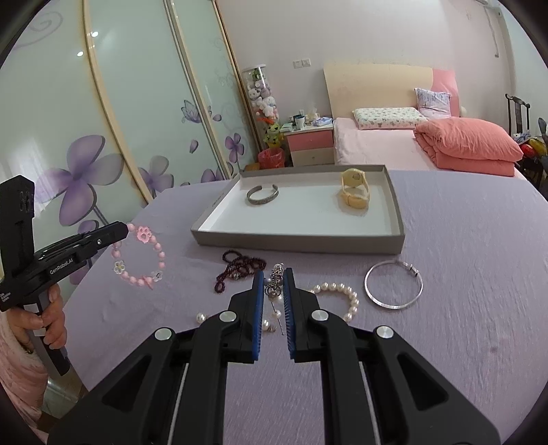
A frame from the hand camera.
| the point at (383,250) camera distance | 24.1 cm |
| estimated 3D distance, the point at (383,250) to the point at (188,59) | 169.1 cm |
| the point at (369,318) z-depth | 19.0 cm |
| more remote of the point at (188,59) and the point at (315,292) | the point at (188,59) |
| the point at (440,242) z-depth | 23.1 cm |
